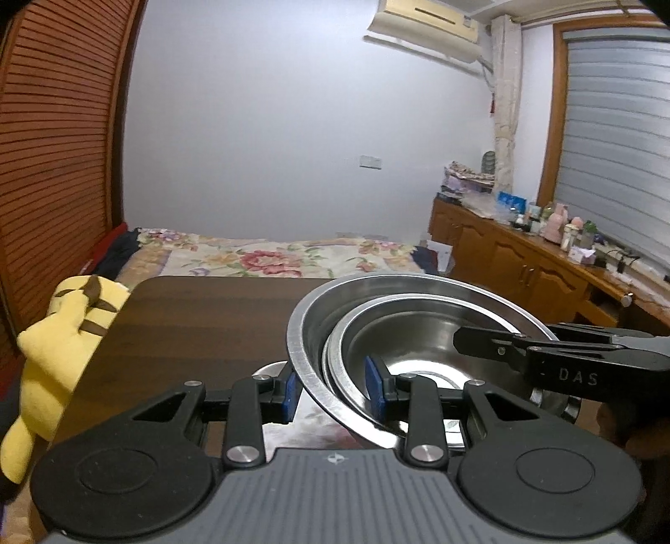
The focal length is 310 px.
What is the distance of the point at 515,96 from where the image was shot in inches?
65.34

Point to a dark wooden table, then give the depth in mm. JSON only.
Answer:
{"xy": [201, 330], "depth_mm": 357}

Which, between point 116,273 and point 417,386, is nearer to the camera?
point 417,386

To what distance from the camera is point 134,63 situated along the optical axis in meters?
1.363

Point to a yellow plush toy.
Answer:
[58, 347]

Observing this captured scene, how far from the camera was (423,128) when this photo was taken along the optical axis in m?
2.066

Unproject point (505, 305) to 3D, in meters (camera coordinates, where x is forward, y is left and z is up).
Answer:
(0.206, -0.122, -0.012)

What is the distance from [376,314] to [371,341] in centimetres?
1.9

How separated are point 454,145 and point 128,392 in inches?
100.47

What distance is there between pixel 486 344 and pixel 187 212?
2222 mm

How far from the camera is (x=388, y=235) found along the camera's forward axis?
7.946 ft

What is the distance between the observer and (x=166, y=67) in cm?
145.7

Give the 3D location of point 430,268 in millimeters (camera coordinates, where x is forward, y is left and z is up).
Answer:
(1459, -442, 100)

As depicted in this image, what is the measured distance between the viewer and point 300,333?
0.498 feet

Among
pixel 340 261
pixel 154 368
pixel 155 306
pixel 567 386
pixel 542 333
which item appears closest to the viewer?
pixel 567 386

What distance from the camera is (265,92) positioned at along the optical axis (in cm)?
173.2

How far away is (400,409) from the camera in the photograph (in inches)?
3.92

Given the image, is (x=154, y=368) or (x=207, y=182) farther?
(x=207, y=182)

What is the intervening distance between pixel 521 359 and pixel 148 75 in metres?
2.430

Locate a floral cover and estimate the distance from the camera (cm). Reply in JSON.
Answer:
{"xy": [267, 259], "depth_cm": 128.0}
